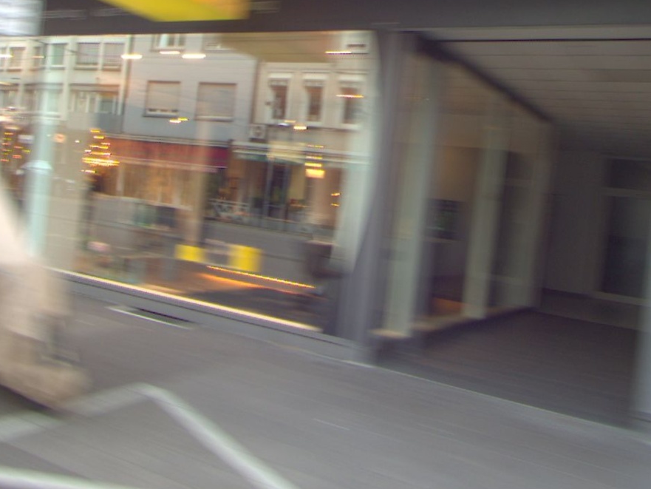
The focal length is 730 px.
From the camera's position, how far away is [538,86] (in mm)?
8839

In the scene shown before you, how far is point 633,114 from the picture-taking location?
33.1ft

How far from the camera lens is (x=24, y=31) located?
406 centimetres

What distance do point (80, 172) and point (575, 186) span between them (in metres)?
10.5

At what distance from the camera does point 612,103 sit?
9.45 meters

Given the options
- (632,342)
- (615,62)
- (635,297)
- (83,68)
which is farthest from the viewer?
(635,297)

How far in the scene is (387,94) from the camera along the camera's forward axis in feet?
21.5

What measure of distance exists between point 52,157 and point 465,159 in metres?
9.44

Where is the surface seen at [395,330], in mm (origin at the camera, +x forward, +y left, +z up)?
(7428, -701, -826)

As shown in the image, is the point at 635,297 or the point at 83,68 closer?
the point at 83,68

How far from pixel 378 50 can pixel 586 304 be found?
10.5 metres

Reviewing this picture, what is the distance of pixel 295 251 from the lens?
10191mm

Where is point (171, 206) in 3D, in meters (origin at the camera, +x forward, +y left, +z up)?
(15.69, 3.34, 0.81)

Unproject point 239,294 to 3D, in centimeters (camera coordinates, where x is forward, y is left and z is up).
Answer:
(958, 114, -63)

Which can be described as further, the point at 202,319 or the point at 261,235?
the point at 261,235

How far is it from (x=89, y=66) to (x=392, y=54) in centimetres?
460

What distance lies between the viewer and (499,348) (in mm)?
8303

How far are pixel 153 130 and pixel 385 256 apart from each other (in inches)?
488

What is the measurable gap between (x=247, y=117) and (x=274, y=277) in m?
6.74

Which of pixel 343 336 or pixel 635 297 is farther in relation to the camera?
pixel 635 297

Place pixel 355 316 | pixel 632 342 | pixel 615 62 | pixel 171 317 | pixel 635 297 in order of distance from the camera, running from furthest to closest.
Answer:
1. pixel 635 297
2. pixel 632 342
3. pixel 171 317
4. pixel 615 62
5. pixel 355 316

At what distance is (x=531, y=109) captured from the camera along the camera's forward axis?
33.9ft

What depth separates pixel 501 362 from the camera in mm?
7576
